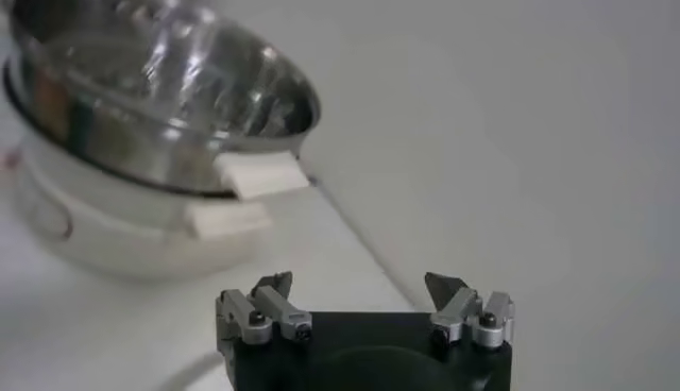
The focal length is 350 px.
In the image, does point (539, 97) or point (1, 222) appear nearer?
point (1, 222)

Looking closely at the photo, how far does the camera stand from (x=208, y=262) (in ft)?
1.371

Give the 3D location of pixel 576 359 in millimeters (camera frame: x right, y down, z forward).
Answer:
(292, 201, 439)

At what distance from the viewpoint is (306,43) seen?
76.6 cm

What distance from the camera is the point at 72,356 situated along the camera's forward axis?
297mm

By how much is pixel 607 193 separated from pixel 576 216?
0.136 feet

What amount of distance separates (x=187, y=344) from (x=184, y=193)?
14.9 cm

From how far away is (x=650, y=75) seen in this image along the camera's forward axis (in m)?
0.369

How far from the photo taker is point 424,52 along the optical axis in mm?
559

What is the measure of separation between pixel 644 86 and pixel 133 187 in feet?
1.729

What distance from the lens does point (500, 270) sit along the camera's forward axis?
1.635ft

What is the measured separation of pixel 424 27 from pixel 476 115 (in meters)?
0.171

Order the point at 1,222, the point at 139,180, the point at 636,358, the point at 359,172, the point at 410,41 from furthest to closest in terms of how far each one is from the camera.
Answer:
the point at 359,172, the point at 410,41, the point at 636,358, the point at 1,222, the point at 139,180

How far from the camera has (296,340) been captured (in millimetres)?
146

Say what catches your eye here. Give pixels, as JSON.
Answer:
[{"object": "steamer", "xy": [160, 118]}]

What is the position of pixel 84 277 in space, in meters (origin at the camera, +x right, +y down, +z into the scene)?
(-0.255, 0.077, 0.343)

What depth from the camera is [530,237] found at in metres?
0.467

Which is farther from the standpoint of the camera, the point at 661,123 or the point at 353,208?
the point at 353,208
